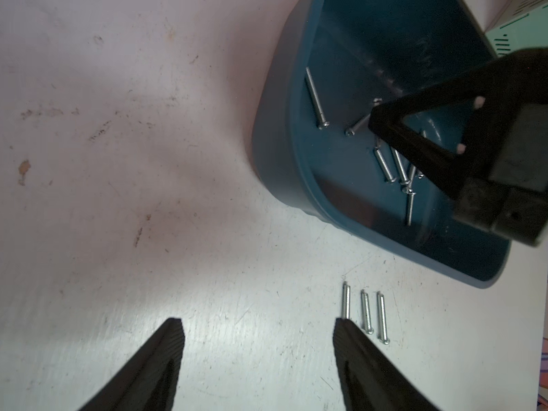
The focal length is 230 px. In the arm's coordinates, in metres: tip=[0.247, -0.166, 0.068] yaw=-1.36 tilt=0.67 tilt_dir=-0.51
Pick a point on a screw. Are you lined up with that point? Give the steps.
Screw: pixel (384, 340)
Where the gripper would land if it went straight down: (213, 288)
Gap right in the picture ≈ 0.163 m
Gap up in the picture ≈ -0.069 m
Picture right, in the arm's axes = (cos(yaw), sin(yaw)) = (cos(-1.36), sin(-1.36)) = (0.209, -0.978)
Picture up, in the arm's axes = (-sin(yaw), cos(yaw)) = (0.978, 0.209)
Move = gap right × picture right + gap up × picture up = 0.163 × (0.209, -0.978) + (-0.069) × (0.978, 0.209) = (-0.033, -0.174) m
Goal = tip + move = (0.247, -0.166) + (-0.033, -0.174) = (0.214, -0.340) m
Distance to move = √((-0.033)² + (-0.174)²) = 0.177 m
Lined up (within 0.02 m)? 0.177 ≥ 0.02, so no
